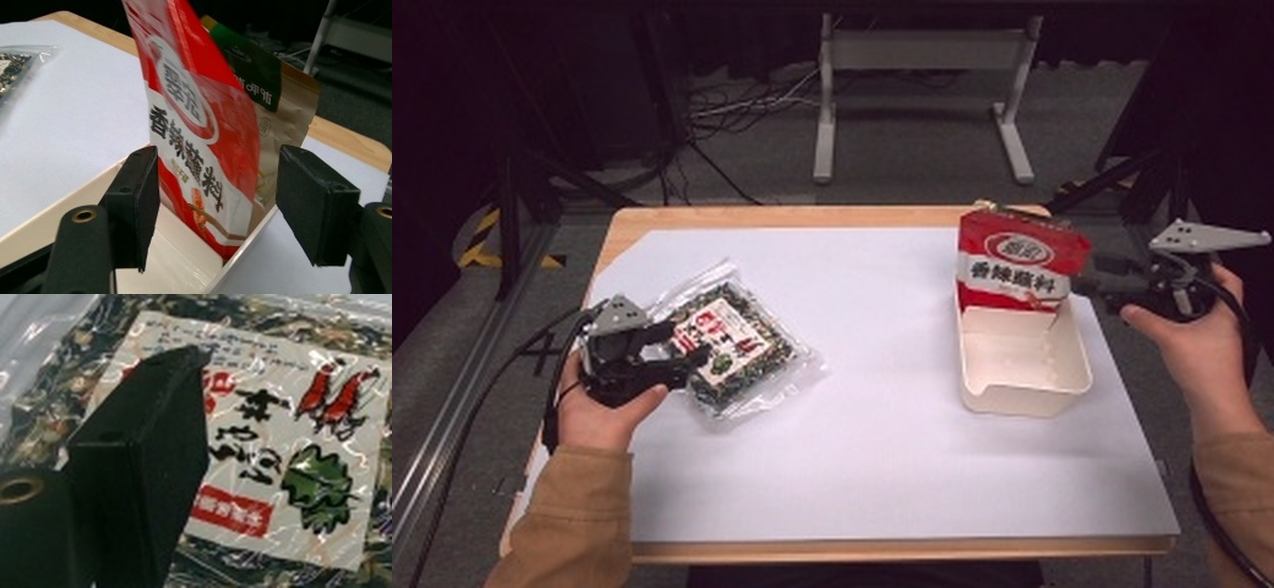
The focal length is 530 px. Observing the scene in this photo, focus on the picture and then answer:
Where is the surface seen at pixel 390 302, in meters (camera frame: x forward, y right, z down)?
(0.260, 0.100, -0.072)

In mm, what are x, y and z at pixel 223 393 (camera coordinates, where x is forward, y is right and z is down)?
(223, 12, -20)

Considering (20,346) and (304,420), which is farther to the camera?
(20,346)

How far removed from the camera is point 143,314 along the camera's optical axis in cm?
25.5

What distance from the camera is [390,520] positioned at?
186mm

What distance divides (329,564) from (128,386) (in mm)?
112

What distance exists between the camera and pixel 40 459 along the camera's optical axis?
0.726ft

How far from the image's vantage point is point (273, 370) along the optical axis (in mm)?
228

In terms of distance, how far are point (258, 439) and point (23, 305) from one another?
0.13 metres

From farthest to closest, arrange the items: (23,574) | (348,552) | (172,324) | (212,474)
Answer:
(172,324) > (212,474) > (348,552) > (23,574)

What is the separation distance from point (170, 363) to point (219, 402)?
119 millimetres

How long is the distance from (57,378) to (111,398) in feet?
0.50

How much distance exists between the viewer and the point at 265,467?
202 mm

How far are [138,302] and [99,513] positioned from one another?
0.19m

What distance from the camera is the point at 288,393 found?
8.67 inches

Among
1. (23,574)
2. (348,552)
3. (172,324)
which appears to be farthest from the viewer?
(172,324)

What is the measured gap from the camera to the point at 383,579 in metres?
0.17

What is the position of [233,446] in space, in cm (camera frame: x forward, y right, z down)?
(20.9, 1.5, 0.2)

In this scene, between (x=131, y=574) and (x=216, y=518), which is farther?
(x=216, y=518)

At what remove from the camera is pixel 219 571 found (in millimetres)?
185

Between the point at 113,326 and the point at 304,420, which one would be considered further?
the point at 113,326

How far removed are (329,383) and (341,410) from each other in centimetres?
1.6

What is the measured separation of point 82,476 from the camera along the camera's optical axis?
82 millimetres
